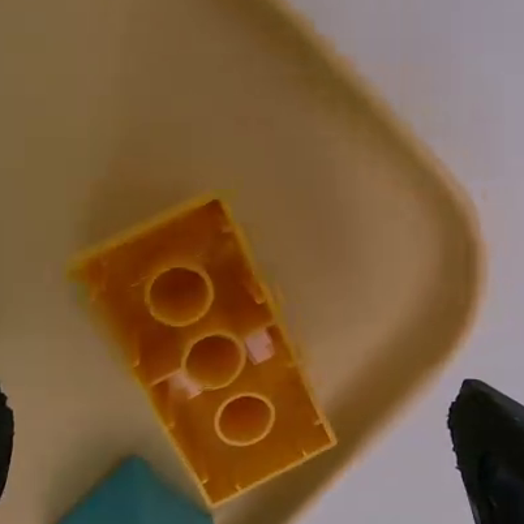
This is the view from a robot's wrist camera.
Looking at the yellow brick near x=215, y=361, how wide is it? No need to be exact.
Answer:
Around 0.03 m.
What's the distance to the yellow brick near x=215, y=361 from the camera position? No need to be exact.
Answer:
Around 0.11 m.
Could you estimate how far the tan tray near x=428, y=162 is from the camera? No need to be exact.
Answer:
Around 0.12 m.
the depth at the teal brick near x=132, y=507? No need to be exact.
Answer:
Around 0.12 m.
